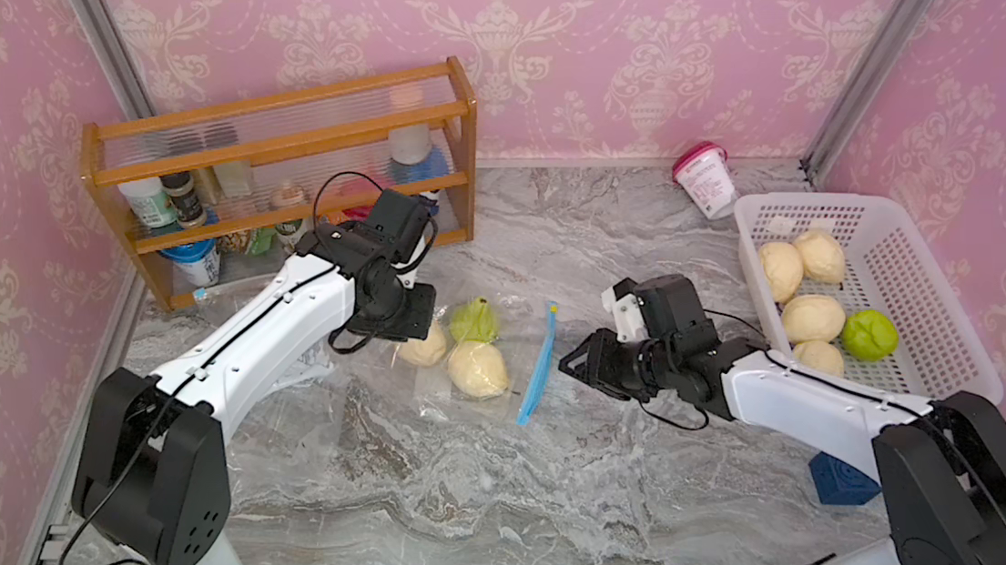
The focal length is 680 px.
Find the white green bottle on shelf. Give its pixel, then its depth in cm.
(147, 200), 90.4 cm
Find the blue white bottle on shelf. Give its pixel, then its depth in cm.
(414, 158), 102.0 cm
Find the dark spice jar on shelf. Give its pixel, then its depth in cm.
(179, 185), 88.7 cm
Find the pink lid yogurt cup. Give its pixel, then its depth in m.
(701, 167), 1.135 m
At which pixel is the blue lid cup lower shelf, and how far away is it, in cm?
(198, 262), 97.7 cm
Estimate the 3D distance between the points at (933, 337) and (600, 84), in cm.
60.5
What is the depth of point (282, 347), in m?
0.530
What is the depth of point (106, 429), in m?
0.460
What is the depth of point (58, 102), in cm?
94.1
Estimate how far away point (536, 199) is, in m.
1.179
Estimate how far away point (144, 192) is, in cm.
89.2
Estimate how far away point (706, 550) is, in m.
0.816
